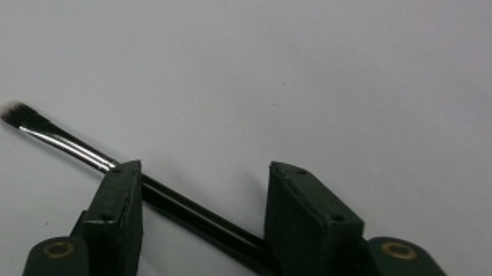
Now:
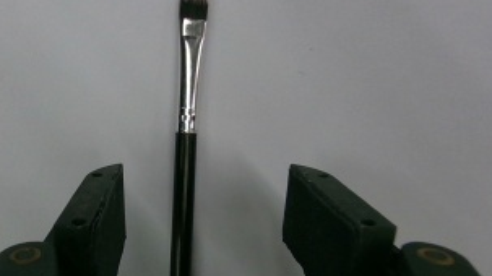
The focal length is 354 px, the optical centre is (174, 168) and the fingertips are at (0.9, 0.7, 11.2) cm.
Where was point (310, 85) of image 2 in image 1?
[283, 114]
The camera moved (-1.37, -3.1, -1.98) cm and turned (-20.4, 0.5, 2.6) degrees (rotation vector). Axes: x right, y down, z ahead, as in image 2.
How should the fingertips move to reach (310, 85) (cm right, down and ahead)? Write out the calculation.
Same point in image 1: (283, 114)
Lens distortion: small
With the camera's turn undone = (283, 114) rotated by (20.4, -0.5, -2.6) degrees = (288, -34)
Disparity in y = -34 - 85 = -119 px
Pixels from centre = -34 - 168 = -202 px
Depth = (focal length * move down - pixels from centre * move ahead) / disparity = (354 * (-3.1) - (-202) * (-1.98)) / (-119) = (-1097.4 - 399.96) / (-119) = -1497.36 / (-119) = 12.6 cm
Right of the camera = (x - centre x) * depth / focal length = (310 - 174) * 12.6 / 354 = 4.8 cm
Down from the camera = (y - centre y) * depth / focal length = (85 - 168) * 12.6 / 354 = -3.0 cm
Offset = (right, down, depth) - fingertips = (4.8, -3.0, 12.6) - (0.9, 0.7, 11.2) = (3.9, -3.7, 1.4) cm
Between the fingers? no
